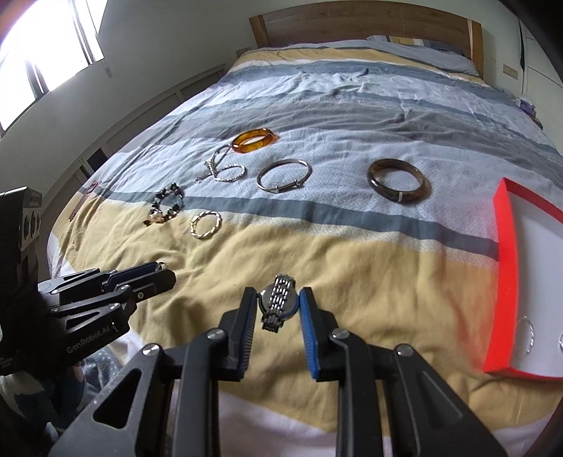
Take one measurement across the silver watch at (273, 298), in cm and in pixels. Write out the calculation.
Real span ≈ 2.2 cm
Edges: (263, 289), (292, 316)
Span in the image = √((292 - 263)² + (316 - 289)²) = 40 px
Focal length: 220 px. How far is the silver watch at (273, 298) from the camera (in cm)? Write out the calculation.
Depth = focal length · real span / span in the image = 220 · 2.2 / 40 = 12.1 cm
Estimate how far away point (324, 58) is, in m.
0.90
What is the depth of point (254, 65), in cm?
100.8
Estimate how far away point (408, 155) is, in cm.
24.7
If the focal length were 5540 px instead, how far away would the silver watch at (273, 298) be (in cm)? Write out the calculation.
Depth = focal length · real span / span in the image = 5540 · 2.2 / 40 = 304.7 cm
